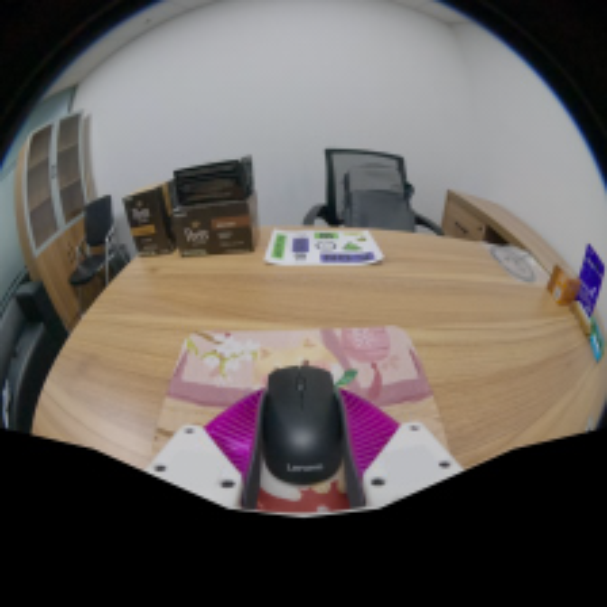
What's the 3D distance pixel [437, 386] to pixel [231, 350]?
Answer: Approx. 22.1 centimeters
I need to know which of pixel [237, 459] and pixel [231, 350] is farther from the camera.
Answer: Pixel [231, 350]
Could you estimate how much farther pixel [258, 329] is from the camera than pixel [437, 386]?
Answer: Approx. 6.8 centimeters
